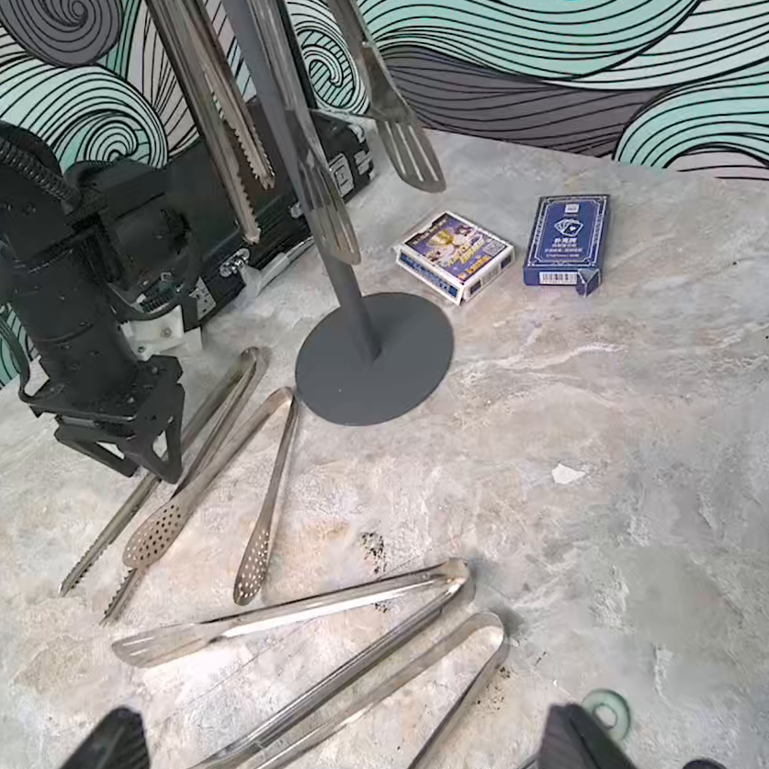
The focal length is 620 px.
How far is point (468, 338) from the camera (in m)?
0.532
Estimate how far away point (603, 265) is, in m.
0.534
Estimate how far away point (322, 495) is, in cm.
48.0
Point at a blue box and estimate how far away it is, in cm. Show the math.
Pixel: (568, 242)
Opposite edges: (531, 234), (604, 246)
Size in pixels = sqrt((604 - 531)^2 + (246 - 234)^2) = 74 px
Physical size: about 6.2 cm
Distance = focal length * physical size / size in pixels = 620 * 6.2 / 74 = 51.9 cm
